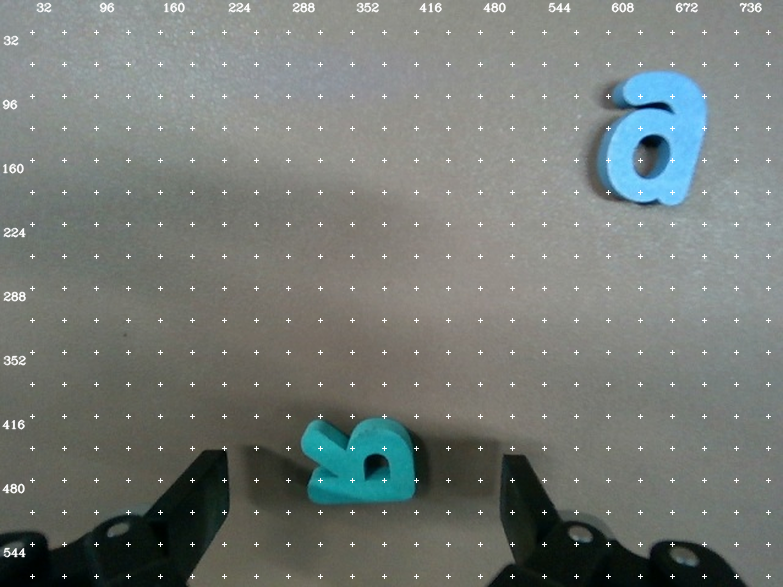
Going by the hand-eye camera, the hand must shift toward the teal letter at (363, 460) up.
